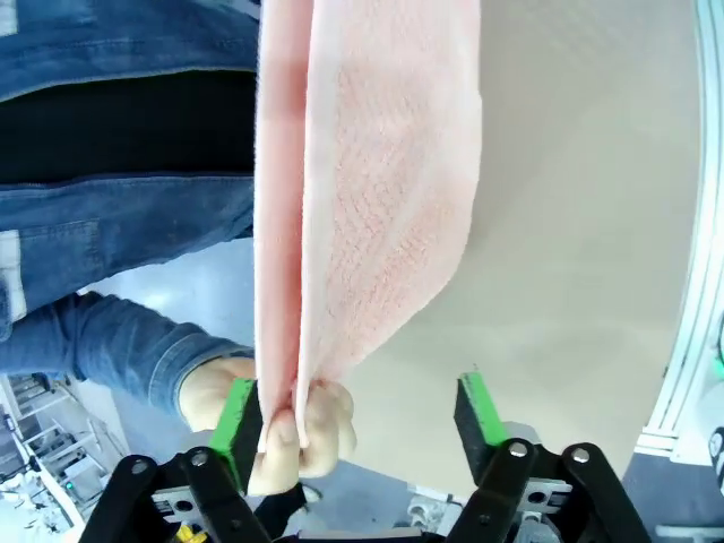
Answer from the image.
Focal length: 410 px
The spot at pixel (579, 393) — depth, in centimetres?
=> 51.3 cm.
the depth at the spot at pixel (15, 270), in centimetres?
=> 32.0 cm.
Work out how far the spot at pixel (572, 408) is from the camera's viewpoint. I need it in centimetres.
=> 52.2 cm.
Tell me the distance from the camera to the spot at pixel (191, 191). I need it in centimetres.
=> 48.5 cm.
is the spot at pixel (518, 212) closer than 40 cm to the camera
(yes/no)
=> No.
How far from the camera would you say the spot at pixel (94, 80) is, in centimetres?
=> 32.8 cm.
